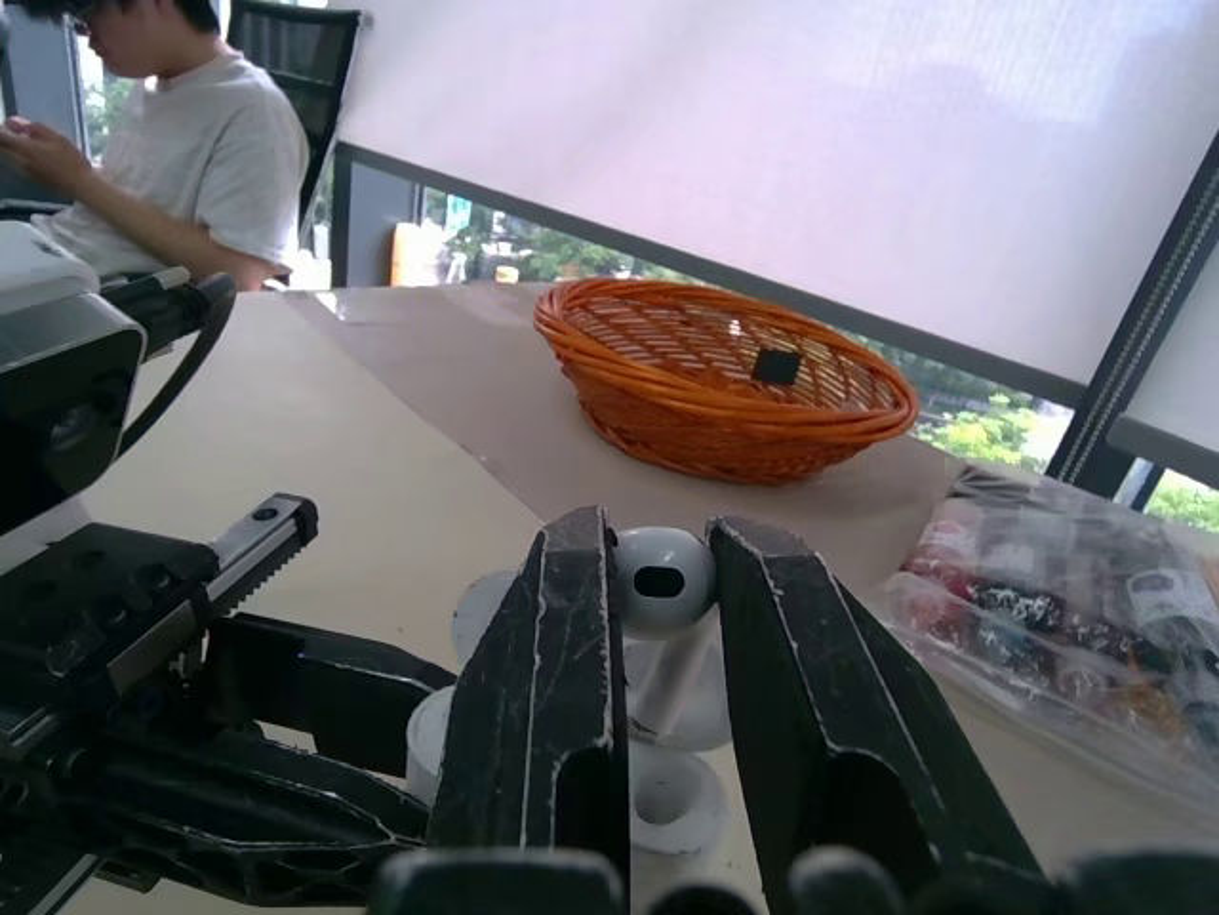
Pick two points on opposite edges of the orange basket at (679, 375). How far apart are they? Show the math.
True span ≈ 23.2 cm
Endpoints: (550, 343), (903, 432)
Span in pixels = sqrt((903 - 550)^2 + (432 - 343)^2) = 364 px
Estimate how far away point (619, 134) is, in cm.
100.3
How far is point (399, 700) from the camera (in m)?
0.14
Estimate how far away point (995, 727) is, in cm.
32.4
